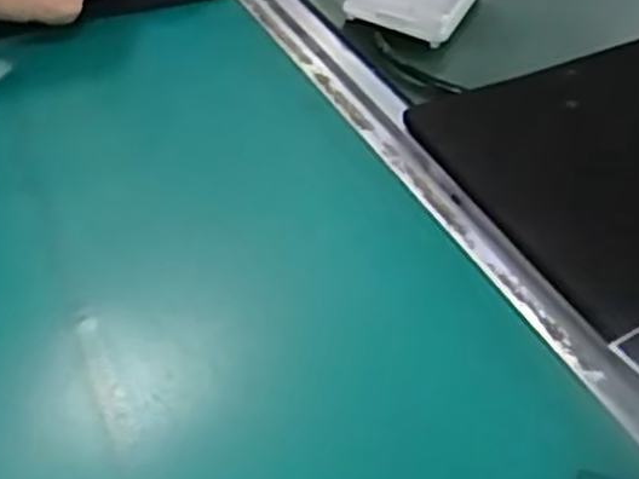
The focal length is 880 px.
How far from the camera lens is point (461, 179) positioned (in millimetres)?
479

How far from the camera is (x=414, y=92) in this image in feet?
1.75

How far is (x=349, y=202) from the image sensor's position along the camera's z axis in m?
0.48

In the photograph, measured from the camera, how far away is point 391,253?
452 mm

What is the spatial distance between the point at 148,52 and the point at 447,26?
202 mm

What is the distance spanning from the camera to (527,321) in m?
0.40

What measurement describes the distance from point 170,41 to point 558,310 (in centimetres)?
32.6

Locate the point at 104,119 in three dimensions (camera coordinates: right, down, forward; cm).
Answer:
(-13.5, -7.6, 55.0)

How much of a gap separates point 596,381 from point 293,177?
0.21 meters

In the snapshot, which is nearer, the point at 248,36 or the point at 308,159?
the point at 308,159

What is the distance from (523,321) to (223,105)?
245mm

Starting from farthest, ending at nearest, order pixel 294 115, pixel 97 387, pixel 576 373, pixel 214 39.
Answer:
pixel 214 39 → pixel 294 115 → pixel 97 387 → pixel 576 373

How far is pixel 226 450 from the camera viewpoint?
1.501 ft

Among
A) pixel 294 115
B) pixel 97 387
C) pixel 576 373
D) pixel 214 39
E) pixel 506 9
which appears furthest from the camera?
pixel 506 9

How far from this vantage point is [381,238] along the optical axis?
46.0 cm

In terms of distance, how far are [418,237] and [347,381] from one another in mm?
81

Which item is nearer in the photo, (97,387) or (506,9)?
(97,387)

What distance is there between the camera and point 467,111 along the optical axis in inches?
19.92

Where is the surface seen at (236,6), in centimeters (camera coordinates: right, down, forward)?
(-5.9, -16.6, 61.8)

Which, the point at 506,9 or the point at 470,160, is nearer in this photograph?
the point at 470,160

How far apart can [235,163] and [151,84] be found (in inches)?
3.41

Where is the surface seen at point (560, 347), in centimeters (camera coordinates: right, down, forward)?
(10.4, 4.6, 38.3)

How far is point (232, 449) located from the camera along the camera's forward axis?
45.8 cm
